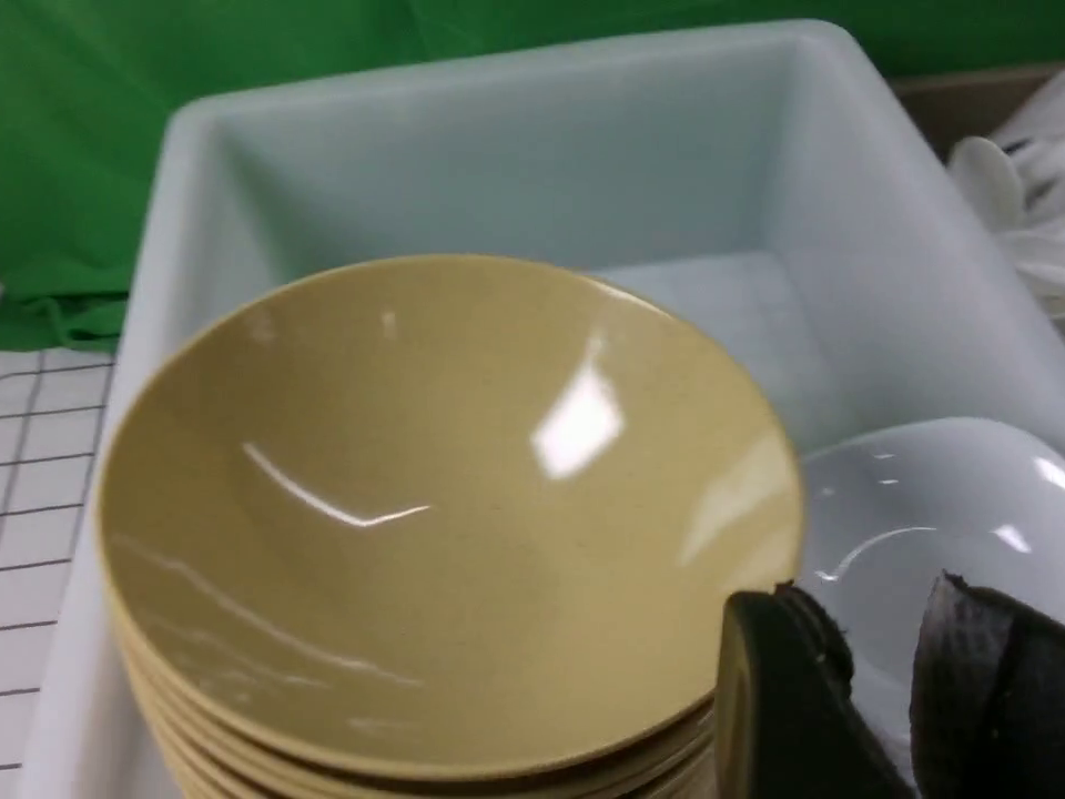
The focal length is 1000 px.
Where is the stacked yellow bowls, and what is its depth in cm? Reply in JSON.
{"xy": [438, 498], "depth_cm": 40.1}
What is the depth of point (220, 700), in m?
0.26
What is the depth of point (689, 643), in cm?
30.0
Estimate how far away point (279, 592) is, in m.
0.36
